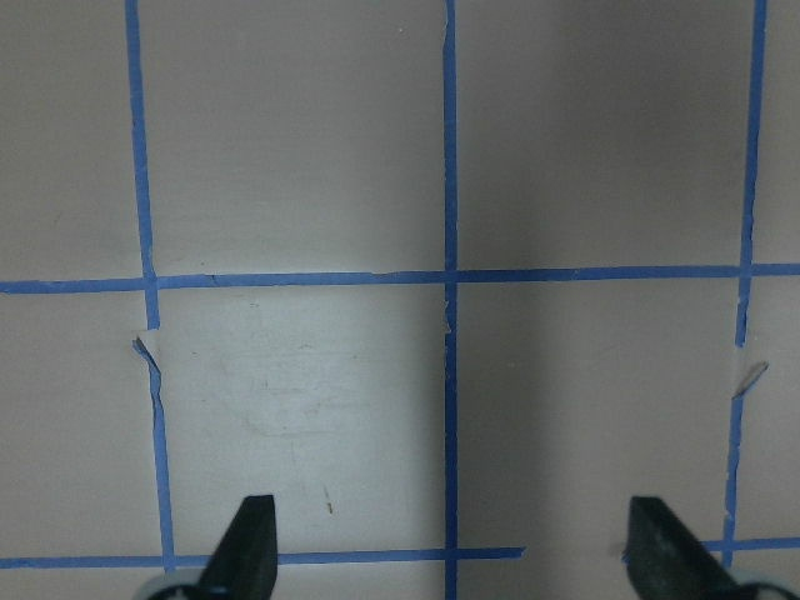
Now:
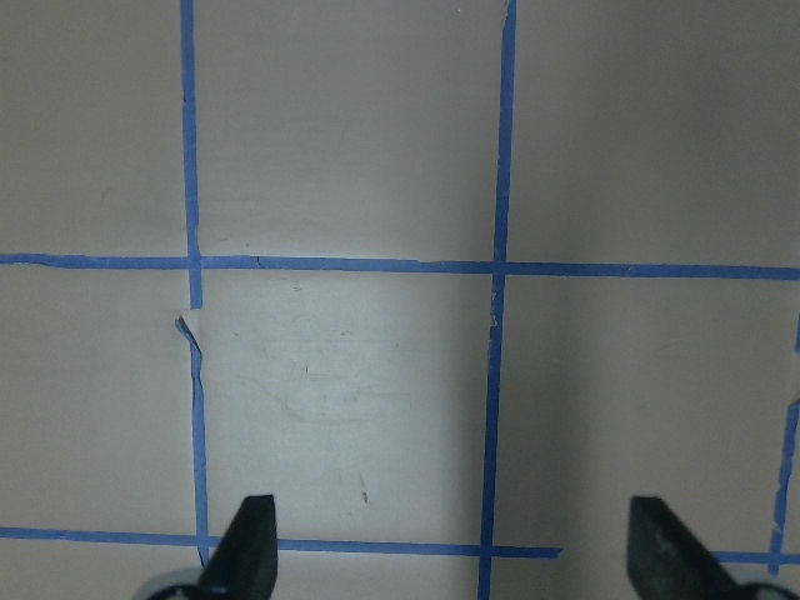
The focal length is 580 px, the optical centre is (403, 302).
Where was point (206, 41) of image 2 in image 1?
[154, 66]
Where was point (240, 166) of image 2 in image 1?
[192, 187]
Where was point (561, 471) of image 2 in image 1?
[521, 472]
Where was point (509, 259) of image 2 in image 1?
[460, 268]
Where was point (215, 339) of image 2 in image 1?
[174, 358]
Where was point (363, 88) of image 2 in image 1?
[310, 107]
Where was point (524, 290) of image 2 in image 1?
[475, 297]
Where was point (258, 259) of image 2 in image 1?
[213, 277]
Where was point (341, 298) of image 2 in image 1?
[298, 312]
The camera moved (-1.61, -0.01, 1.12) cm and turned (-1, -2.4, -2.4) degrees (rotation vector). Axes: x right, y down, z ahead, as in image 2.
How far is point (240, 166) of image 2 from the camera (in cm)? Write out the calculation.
In image 1: (192, 187)
Lens distortion: small
Corrected for the turn = (192, 187) rotated by (1, 2.4, 2.4) degrees = (224, 170)
Shift in x = 224 - 240 = -16 px
Pixels from centre = 224 - 403 = -179 px
Depth = (focal length * move right - pixels from centre * move ahead) / shift = (580 * (-1.61) - (-179) * 1.12) / (-16) = (-933.8 - (-200.48)) / (-16) = -733.32 / (-16) = 45.8 cm
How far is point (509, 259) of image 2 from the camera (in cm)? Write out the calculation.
In image 1: (460, 268)
Lens distortion: small
Corrected for the turn = (460, 268) rotated by (1, 2.4, 2.4) degrees = (486, 261)
Shift in x = 486 - 509 = -23 px
Pixels from centre = 486 - 403 = 83 px
Depth = (focal length * move right - pixels from centre * move ahead) / shift = (580 * (-1.61) - 83 * 1.12) / (-23) = (-933.8 - 92.96) / (-23) = -1026.76 / (-23) = 44.6 cm
